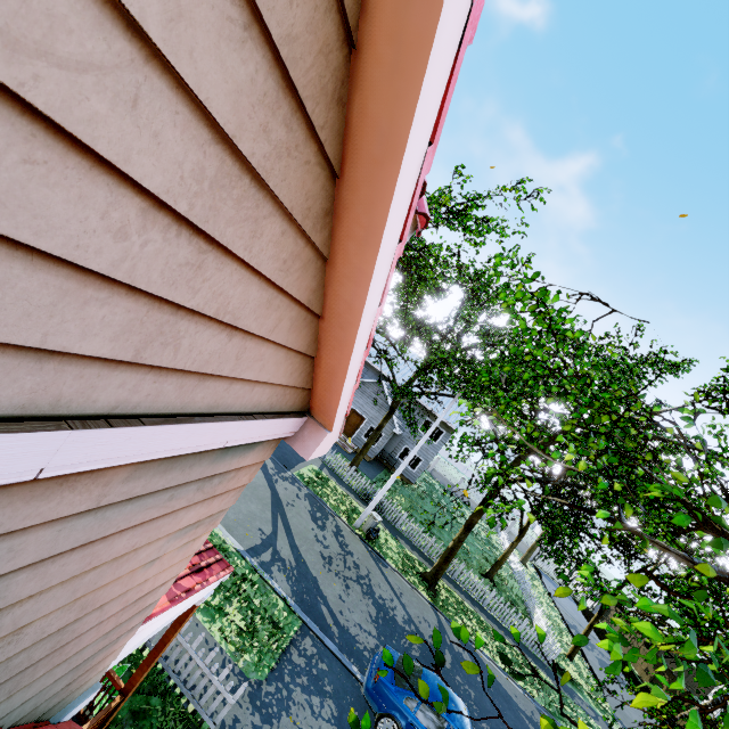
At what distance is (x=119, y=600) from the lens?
8.12 feet

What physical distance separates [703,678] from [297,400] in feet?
8.67

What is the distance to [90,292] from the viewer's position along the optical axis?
979mm

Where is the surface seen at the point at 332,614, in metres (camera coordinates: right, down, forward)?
(-1.03, 7.93, 11.56)

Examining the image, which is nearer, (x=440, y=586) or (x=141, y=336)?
(x=141, y=336)

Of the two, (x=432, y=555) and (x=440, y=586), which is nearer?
(x=440, y=586)

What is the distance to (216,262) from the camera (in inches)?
50.0

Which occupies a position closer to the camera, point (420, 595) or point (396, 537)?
point (420, 595)

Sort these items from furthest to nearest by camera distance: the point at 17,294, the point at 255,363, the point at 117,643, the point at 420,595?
1. the point at 420,595
2. the point at 117,643
3. the point at 255,363
4. the point at 17,294

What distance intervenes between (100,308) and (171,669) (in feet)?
28.7

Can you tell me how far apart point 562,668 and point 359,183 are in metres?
27.2

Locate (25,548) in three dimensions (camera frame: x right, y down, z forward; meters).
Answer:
(-1.31, 0.71, 1.41)

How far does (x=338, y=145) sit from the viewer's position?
1.38 metres

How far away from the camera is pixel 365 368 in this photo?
1291 inches

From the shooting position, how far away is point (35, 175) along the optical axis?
74cm

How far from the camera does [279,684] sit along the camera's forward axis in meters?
8.30

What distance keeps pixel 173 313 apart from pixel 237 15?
33.2 inches

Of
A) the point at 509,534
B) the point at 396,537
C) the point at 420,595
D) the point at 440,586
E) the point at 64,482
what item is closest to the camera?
the point at 64,482

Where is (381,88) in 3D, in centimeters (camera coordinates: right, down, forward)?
(5, -90, 118)

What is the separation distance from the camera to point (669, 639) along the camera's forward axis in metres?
2.19

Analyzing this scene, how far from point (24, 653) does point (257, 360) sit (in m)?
1.96

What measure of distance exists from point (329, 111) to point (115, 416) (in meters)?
1.32

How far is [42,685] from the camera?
2.32m
